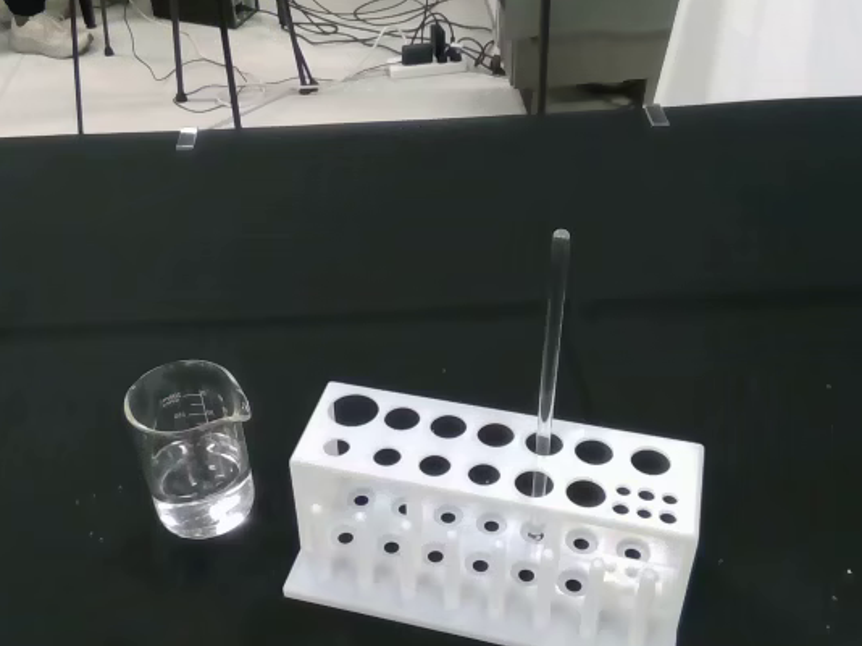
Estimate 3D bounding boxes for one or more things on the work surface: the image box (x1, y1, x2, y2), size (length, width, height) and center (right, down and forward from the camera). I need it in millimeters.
glass beaker: [124, 360, 255, 539], [71, 68, 99], [-149, 81, 619] mm

